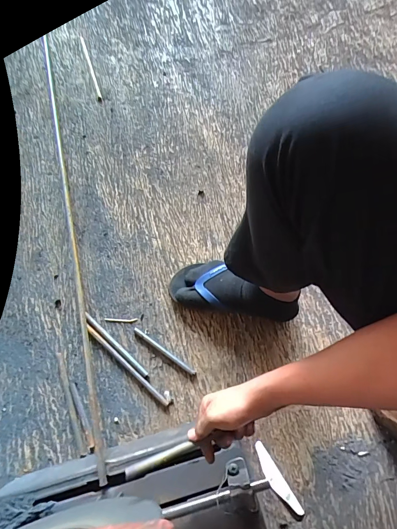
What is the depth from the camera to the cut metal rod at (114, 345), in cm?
66.1
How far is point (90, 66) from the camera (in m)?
0.891
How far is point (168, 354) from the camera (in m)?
0.645
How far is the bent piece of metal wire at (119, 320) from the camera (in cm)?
67.8
